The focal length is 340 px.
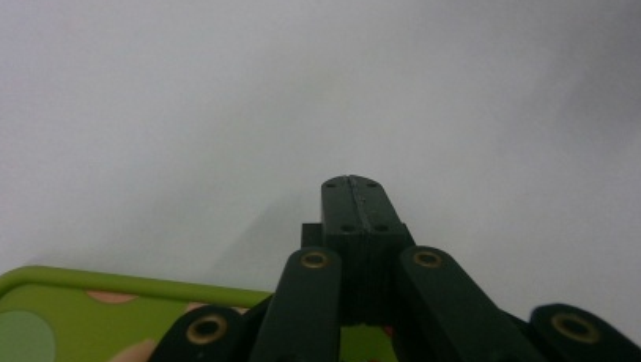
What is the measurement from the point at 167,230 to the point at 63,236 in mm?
40

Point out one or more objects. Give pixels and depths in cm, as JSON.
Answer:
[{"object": "green case", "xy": [81, 318], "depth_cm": 10.9}]

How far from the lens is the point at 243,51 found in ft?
0.58

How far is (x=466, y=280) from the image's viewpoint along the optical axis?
64mm

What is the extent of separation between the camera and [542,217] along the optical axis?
0.13m

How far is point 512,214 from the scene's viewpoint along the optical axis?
13.5 cm

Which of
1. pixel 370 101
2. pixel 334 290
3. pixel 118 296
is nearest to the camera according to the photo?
pixel 334 290

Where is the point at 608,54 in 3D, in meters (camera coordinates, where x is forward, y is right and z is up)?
(0.175, 0.149, 0.066)

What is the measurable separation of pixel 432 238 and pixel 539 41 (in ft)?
0.43

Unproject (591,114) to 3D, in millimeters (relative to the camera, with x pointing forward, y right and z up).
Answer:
(158, 126, 31)

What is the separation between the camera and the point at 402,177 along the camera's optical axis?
0.467 ft

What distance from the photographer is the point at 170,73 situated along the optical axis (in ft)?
0.55

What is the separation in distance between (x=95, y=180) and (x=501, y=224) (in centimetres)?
16.6

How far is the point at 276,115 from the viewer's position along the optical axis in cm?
15.7

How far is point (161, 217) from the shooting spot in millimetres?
134

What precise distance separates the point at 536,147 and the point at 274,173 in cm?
11.5

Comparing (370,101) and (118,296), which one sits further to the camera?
(370,101)

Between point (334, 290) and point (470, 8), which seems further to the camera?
point (470, 8)
